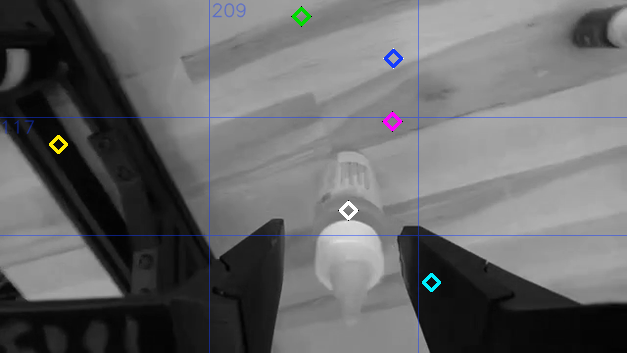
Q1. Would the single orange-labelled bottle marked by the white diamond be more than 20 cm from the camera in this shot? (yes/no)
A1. No.

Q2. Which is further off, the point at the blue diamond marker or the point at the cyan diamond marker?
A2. The point at the blue diamond marker.

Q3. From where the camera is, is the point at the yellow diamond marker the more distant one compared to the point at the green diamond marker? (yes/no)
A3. Yes.

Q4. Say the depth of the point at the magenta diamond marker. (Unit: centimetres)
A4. Approx. 19.3 cm.

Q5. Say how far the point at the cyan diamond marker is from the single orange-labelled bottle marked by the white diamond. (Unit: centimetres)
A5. Approx. 5.0 cm.

